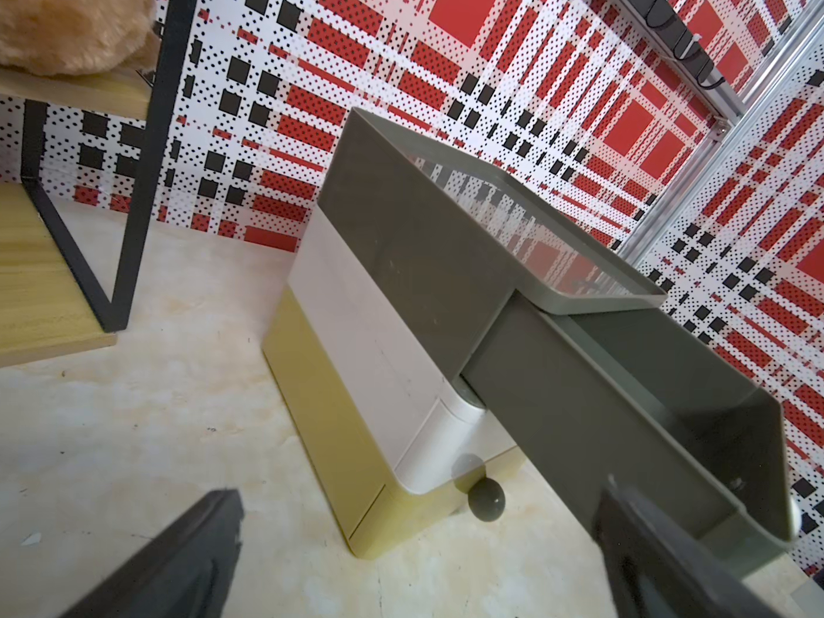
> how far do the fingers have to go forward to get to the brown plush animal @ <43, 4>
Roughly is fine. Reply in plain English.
Looking down the gripper's axis, the fingertips are behind the brown plush animal @ <43, 4> by 11 centimetres.
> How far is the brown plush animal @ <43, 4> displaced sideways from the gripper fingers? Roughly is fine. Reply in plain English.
The side offset from the fingertips to the brown plush animal @ <43, 4> works out to 14 centimetres left.
